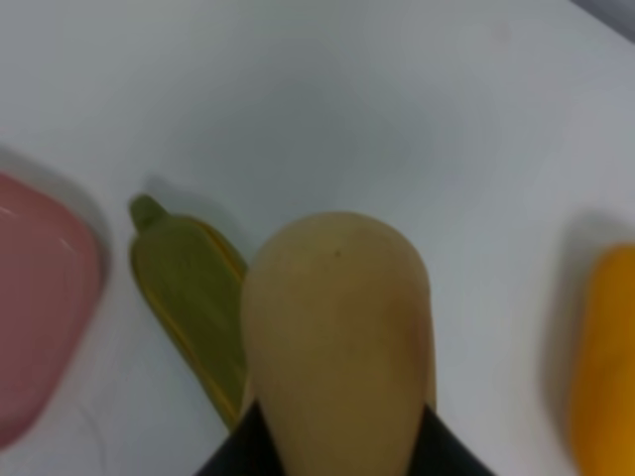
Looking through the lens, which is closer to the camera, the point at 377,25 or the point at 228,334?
the point at 228,334

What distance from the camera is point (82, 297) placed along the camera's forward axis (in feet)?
1.044

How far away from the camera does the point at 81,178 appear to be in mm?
332

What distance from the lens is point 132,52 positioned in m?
0.354

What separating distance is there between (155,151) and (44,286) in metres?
0.093

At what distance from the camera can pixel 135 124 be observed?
0.341 metres

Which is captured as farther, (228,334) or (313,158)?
(313,158)

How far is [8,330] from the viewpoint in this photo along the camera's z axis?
0.313 metres

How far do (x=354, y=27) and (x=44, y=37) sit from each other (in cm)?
18.2

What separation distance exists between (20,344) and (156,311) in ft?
0.239

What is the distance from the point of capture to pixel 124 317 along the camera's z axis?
320 mm

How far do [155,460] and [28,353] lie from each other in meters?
0.085

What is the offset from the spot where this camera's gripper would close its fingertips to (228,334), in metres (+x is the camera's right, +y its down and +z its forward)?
(-0.047, 0.017, 0.175)

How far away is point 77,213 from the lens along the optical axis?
32.9 cm

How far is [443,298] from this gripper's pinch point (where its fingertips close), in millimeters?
207

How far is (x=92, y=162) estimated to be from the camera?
33.4cm

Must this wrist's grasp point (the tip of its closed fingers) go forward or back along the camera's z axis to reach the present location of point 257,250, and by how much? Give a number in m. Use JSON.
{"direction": "forward", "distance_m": 0.200}

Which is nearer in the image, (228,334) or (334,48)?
(228,334)

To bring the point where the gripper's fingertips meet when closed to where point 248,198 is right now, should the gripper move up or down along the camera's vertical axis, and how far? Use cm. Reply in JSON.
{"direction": "up", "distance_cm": 5.2}

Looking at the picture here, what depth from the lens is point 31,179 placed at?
333 mm

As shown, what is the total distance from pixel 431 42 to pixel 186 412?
245mm

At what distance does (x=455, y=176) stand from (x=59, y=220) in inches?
8.51

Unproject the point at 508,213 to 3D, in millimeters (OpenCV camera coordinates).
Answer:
(102, -14, 328)

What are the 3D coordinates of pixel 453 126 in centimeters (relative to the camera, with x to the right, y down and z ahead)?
(7.5, -6.3, 33.9)

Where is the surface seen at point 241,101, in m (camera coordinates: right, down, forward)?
(-0.045, -0.078, 0.346)
